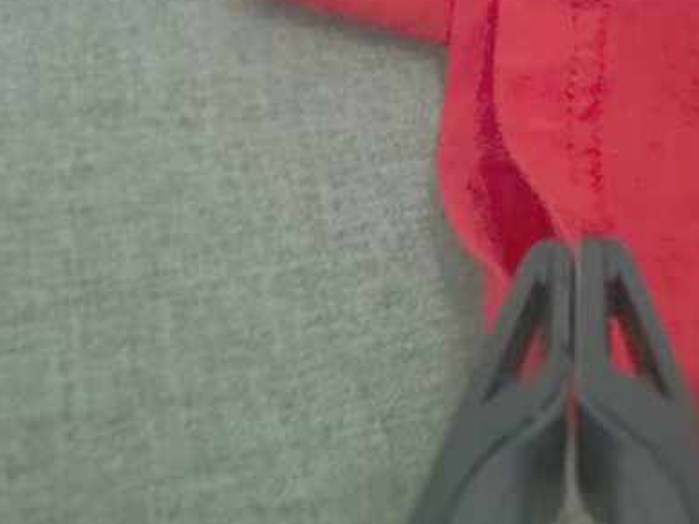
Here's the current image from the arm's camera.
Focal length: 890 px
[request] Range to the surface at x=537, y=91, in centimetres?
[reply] Approximately 13.5 centimetres
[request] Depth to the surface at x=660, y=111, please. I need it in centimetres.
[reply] Approximately 13.3 centimetres
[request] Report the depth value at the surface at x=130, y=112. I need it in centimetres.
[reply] Approximately 14.8 centimetres
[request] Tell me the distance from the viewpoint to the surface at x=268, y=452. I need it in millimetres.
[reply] Approximately 116 millimetres
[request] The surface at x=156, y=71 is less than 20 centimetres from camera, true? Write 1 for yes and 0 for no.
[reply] 1
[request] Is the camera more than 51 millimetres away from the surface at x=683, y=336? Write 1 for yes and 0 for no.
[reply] 1
